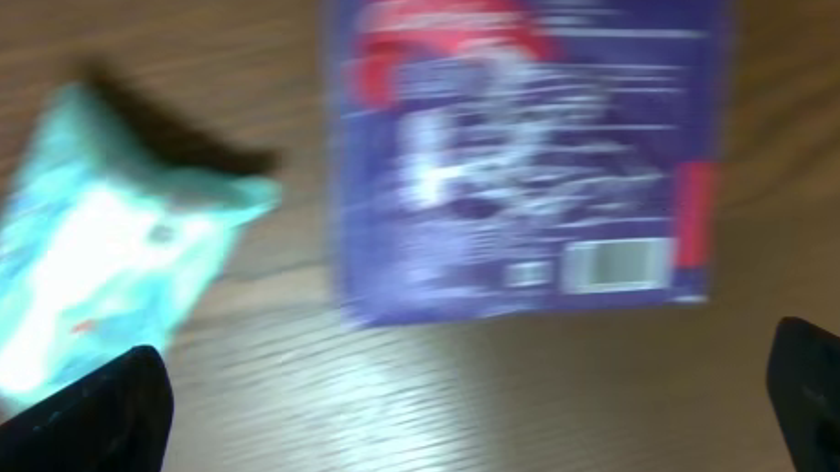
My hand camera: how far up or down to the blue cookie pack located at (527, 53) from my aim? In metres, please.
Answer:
up 0.027 metres
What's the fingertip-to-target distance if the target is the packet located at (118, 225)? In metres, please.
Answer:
0.155 metres
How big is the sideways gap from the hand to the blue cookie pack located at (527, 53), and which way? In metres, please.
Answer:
right 0.023 metres
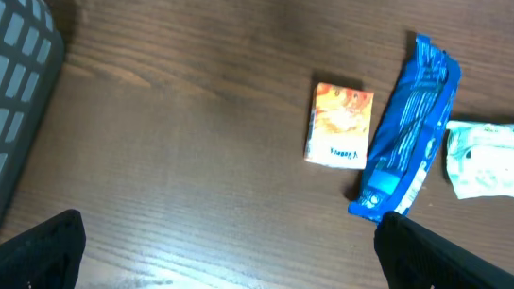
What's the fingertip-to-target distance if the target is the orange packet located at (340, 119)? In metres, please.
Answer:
0.221 metres
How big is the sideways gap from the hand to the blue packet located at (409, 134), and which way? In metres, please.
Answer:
right 0.169 metres
